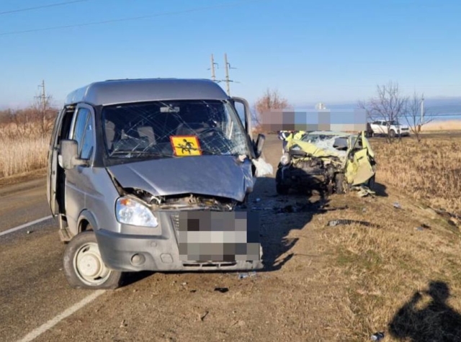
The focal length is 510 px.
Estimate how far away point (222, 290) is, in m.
5.424
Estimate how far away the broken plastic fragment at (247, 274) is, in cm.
587.1
